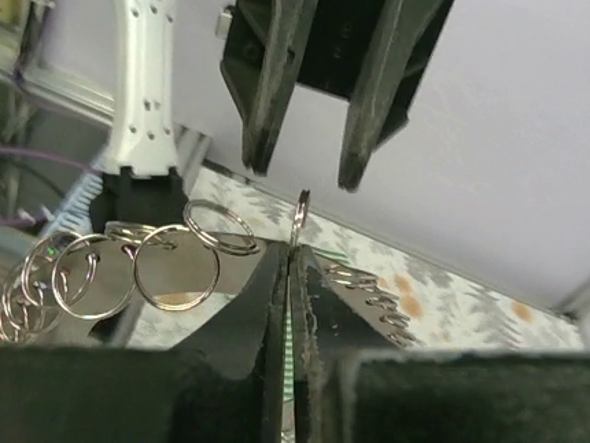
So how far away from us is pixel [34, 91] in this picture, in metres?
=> 0.777
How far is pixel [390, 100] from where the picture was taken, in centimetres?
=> 14.3
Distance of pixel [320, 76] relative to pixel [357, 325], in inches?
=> 5.3
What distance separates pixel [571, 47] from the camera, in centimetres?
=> 70.5
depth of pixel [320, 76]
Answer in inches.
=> 8.0
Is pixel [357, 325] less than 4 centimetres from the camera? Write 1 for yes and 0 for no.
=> 0
